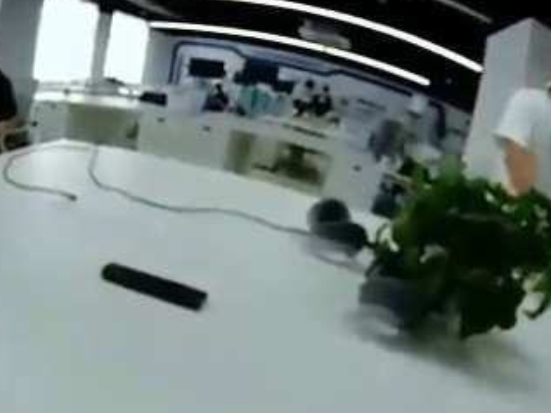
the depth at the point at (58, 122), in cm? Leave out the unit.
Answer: 270
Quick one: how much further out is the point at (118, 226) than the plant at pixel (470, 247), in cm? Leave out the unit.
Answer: 12
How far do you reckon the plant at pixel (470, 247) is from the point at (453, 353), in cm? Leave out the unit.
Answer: 17
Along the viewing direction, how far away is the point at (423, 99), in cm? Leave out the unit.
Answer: 477
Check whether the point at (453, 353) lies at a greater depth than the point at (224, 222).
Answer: no
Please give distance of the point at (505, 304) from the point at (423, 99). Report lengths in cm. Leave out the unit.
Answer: 493
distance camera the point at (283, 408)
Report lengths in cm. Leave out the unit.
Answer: 32
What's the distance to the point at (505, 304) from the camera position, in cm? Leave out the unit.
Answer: 49
